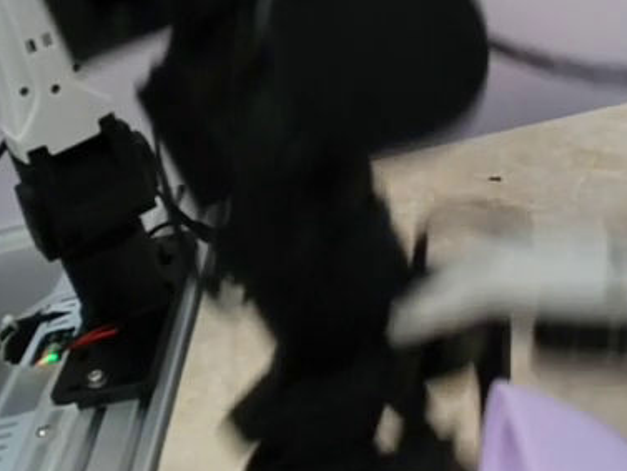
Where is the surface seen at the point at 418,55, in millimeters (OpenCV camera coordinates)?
(23, -39, 183)

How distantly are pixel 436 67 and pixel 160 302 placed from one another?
1.416 feet

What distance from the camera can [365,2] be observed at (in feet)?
0.59

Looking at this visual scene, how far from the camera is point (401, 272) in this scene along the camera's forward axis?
0.26 metres

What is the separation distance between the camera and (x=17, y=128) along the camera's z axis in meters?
0.49

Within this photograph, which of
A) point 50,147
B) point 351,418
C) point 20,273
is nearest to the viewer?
point 351,418

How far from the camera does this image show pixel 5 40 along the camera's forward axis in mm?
467

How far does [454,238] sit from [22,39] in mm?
307

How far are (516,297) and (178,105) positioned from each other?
11.2 centimetres

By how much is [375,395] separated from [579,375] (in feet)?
0.74

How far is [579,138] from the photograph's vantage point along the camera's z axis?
0.66m

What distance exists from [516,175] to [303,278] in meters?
0.42

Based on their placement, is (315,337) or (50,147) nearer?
(315,337)

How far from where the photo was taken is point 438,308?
10.01 inches

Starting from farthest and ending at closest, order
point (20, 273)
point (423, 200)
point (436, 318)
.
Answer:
point (20, 273)
point (423, 200)
point (436, 318)

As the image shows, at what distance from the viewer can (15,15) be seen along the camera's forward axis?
1.508 feet

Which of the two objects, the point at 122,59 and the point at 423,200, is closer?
the point at 423,200

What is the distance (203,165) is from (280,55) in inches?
3.19

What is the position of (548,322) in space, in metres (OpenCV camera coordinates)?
(0.068, 0.025, 0.238)

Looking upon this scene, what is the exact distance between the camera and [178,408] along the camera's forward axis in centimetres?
49.4

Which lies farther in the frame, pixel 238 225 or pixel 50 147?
pixel 50 147

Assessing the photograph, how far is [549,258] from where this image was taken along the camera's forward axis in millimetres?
255

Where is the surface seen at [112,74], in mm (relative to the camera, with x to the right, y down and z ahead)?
(-181, -144, 745)
